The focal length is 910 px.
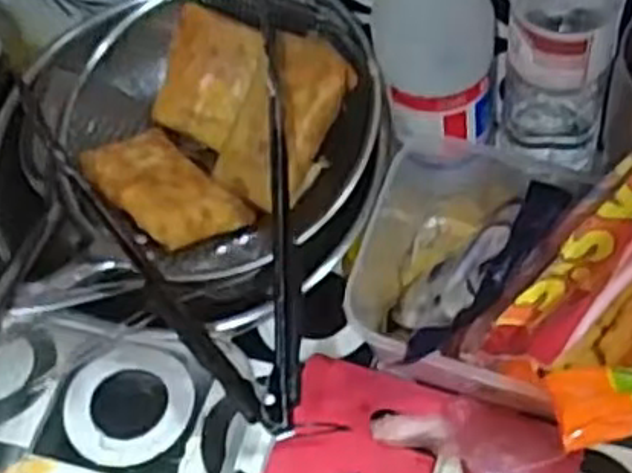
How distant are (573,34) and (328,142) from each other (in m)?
0.178

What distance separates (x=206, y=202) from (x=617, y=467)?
306 millimetres

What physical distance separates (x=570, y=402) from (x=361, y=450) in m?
0.171

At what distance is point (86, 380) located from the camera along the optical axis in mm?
630

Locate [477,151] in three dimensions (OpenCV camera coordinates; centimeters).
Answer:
(10.7, -5.5, 60.3)

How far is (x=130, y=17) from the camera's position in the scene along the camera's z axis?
64.0 centimetres

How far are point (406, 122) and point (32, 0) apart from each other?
0.328 meters

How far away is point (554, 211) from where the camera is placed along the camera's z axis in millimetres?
471

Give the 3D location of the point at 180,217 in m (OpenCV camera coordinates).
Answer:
(-0.080, -0.010, 0.579)

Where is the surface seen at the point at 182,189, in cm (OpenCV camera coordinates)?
(-8.1, -2.7, 59.8)

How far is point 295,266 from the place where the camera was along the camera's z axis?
0.519m

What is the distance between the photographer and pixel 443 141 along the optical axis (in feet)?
1.931

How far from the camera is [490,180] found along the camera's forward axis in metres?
0.626

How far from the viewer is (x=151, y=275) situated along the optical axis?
1.763 ft

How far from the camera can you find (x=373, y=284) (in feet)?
2.003

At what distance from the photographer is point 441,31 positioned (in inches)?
20.50
